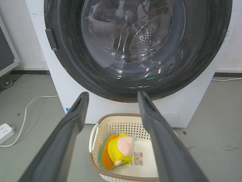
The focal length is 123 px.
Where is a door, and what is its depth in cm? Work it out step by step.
Pixel: (69, 55)
Endpoints: (54, 51), (217, 51)
Apparent size = 217 - 54 = 163 px
Physical size ≈ 47.5 cm
Depth = focal length · physical size / apparent size = 123 · 47.5 / 163 = 35.8 cm
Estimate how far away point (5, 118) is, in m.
0.75
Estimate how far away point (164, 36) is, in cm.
39.1
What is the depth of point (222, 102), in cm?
77.1
